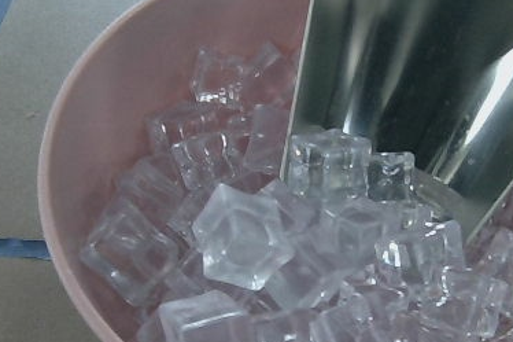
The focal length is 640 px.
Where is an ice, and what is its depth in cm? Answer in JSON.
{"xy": [328, 162], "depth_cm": 23.1}
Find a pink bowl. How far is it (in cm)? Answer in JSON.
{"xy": [240, 4], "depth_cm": 26.2}
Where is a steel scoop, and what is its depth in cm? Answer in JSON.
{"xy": [456, 36], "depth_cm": 22.6}
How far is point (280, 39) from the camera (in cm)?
27.6
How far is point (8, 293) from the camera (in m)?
0.278
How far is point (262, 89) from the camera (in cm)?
27.0
